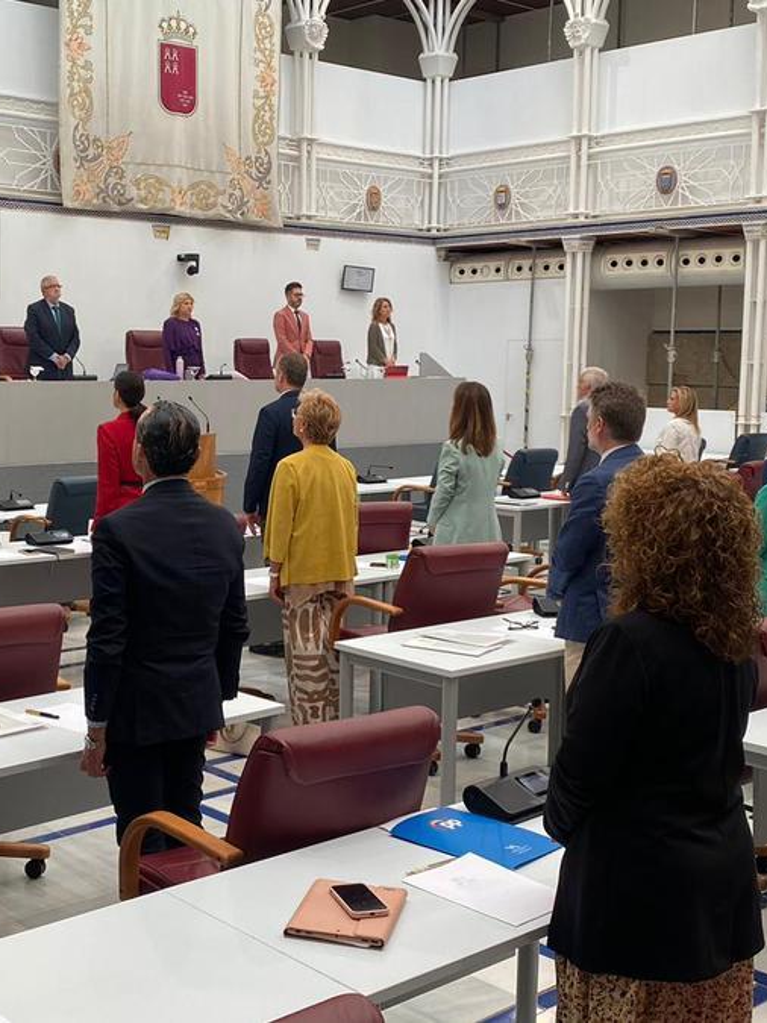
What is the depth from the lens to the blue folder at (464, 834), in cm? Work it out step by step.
Edges: (405, 818), (543, 857)
Physical size across the line of sight ≈ 32.2 cm
Size in the image = sqrt((543 - 405)^2 + (857 - 818)^2) = 143 px
Focal length ≈ 1350 px
Depth = focal length * physical size / size in the image = 1350 * 32.2 / 143 = 304.0 cm
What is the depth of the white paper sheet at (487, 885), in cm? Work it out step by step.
Edges: (423, 869), (547, 919)
Physical size across the line of sight ≈ 27.1 cm
Size in the image = sqrt((547 - 423)^2 + (919 - 869)^2) = 134 px
Depth = focal length * physical size / size in the image = 1350 * 27.1 / 134 = 273.0 cm
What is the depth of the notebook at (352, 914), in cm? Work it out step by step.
Edges: (296, 907), (399, 918)
Physical size across the line of sight ≈ 19.4 cm
Size in the image = sqrt((399 - 296)^2 + (918 - 907)^2) = 104 px
Depth = focal length * physical size / size in the image = 1350 * 19.4 / 104 = 251.8 cm
